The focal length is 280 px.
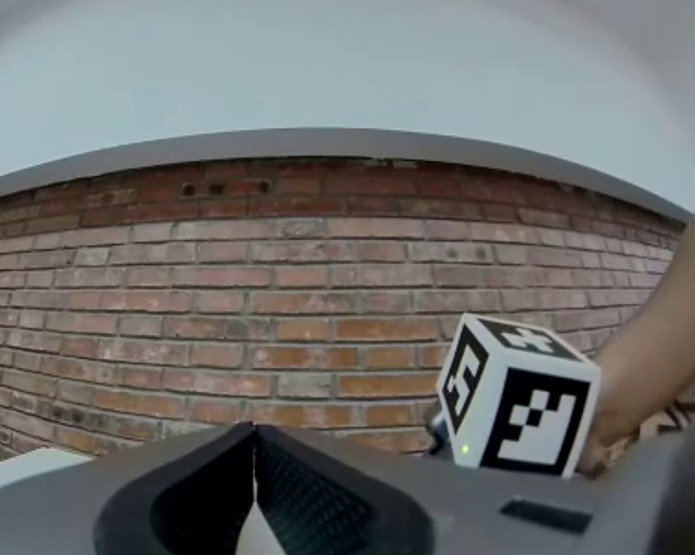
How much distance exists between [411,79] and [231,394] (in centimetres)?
86.7

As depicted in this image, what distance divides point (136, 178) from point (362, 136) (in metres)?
0.594

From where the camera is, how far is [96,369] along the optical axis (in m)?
0.442

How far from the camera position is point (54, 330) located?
43.1 cm

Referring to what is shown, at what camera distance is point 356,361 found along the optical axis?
1.914ft

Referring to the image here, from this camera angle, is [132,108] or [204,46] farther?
[204,46]

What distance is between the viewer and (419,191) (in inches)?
28.78

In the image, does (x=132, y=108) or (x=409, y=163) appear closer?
(x=132, y=108)

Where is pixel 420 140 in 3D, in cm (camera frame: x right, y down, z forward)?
(18.0, -31.1, 63.1)

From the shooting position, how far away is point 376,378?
1.916ft

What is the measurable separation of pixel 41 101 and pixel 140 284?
75.7cm

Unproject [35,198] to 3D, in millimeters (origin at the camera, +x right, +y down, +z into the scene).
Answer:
(-940, -276, 490)

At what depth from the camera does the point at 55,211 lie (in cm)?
50.1

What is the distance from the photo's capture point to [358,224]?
2.191 ft

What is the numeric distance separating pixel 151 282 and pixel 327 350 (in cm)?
43.2

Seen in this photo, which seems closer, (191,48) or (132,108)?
(132,108)

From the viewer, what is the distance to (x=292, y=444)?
0.081 metres

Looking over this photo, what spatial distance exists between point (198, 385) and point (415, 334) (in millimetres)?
482

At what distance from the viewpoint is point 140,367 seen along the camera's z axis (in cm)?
47.3

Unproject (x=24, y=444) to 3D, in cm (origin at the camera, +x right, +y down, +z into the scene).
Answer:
(-81.3, 46.9, 33.0)

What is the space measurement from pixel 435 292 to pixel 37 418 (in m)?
1.065
